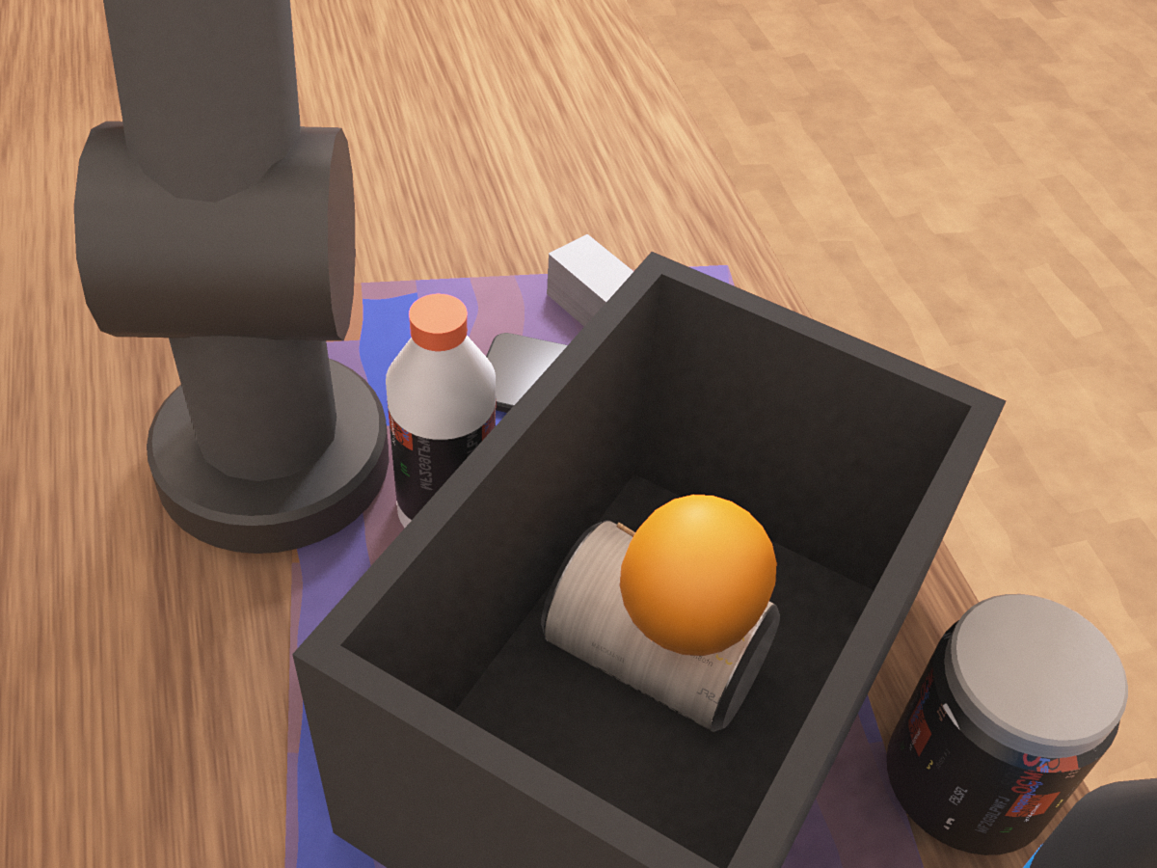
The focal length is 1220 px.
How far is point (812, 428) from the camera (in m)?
0.668
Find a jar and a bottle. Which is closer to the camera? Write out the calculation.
Jar: at (1006, 723), depth ≈ 54.4 cm
Bottle: at (436, 401), depth ≈ 64.9 cm
Comparison: 54.4 < 64.9
Closer: jar
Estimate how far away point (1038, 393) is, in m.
1.977
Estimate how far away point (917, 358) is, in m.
2.015
